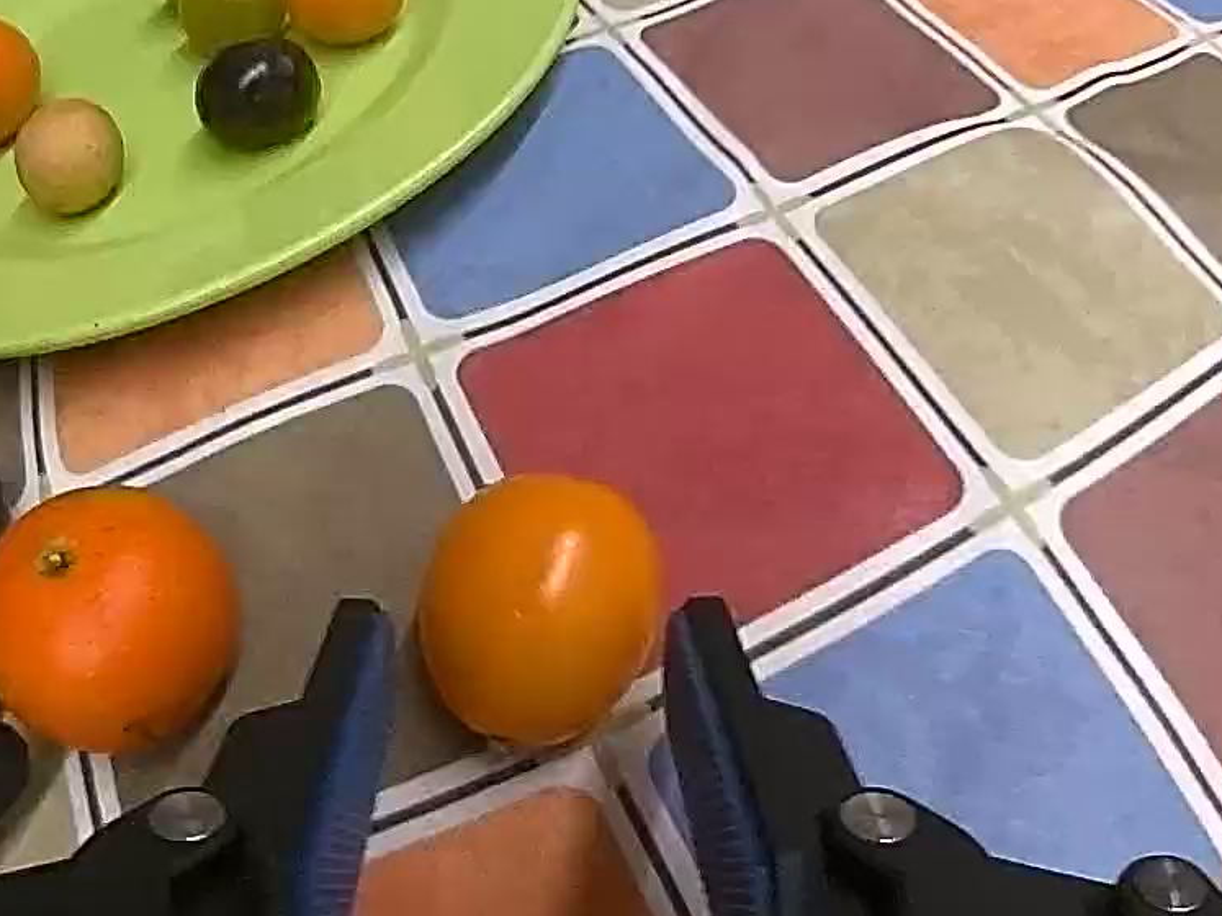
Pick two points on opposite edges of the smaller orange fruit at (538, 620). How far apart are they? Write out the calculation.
Actual size ≈ 3.7 cm
Edges: (505, 745), (576, 477)
Apparent size = √((576 − 505)² + (745 − 477)²) = 277 px
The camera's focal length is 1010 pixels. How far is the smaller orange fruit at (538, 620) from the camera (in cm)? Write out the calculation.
Depth = focal length × actual size ÷ apparent size = 1010 × 3.7 ÷ 277 = 13.5 cm
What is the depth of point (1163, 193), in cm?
19.0
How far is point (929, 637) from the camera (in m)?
0.139
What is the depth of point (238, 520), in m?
0.166
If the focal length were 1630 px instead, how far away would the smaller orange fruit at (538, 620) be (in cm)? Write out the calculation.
Depth = focal length × actual size ÷ apparent size = 1630 × 3.7 ÷ 277 = 21.8 cm
